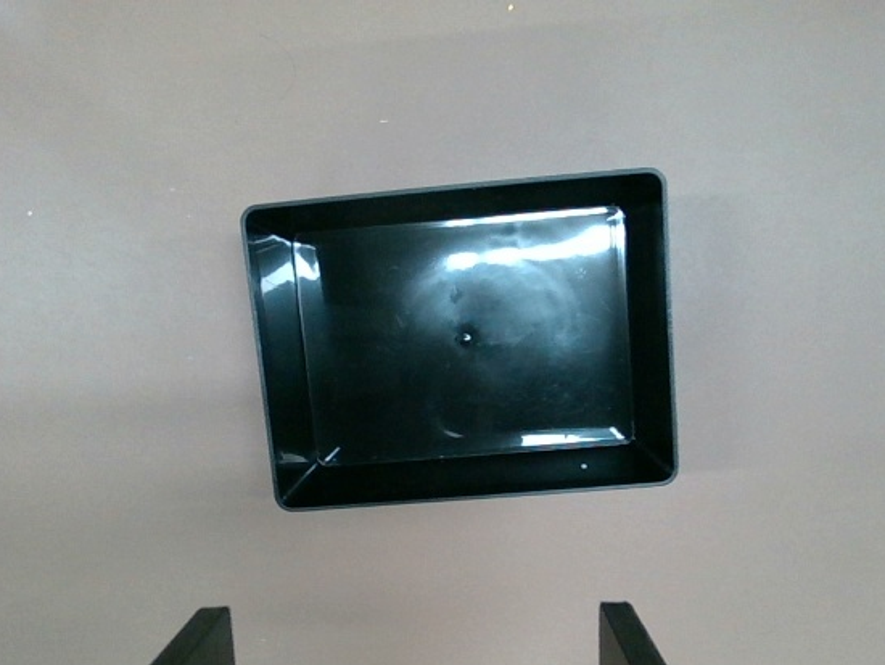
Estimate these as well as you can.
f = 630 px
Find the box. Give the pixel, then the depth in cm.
x=462, y=353, 58.1 centimeters
